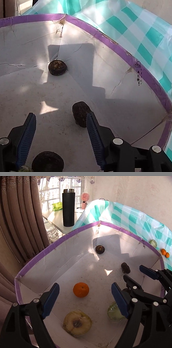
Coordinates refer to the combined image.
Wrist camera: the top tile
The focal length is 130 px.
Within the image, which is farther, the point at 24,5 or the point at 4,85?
the point at 24,5

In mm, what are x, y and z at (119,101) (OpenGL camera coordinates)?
(55, -25, -210)

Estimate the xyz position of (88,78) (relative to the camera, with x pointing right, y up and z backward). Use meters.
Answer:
(0.004, 0.015, -0.251)

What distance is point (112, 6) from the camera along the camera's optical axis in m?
0.352

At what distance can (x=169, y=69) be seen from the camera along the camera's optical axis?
1.264 feet

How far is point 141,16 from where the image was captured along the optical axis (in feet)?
1.340

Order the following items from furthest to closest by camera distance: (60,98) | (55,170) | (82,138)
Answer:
(60,98), (82,138), (55,170)

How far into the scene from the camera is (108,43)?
0.201 meters

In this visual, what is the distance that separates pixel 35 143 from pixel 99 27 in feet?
0.924

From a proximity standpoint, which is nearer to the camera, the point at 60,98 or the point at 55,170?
the point at 55,170

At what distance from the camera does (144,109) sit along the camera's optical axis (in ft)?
0.562

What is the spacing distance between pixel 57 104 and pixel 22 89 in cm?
7.4

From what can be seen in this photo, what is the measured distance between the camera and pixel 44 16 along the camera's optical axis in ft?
0.679

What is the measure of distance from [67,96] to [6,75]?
134mm

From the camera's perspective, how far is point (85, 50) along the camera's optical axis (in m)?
0.237

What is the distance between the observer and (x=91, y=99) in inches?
10.04

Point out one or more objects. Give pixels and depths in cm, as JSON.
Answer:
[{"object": "checked cloth", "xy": [158, 41], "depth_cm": 39.7}, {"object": "dark round fruit", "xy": [47, 165], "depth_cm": 12.6}]

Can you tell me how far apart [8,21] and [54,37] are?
102 millimetres
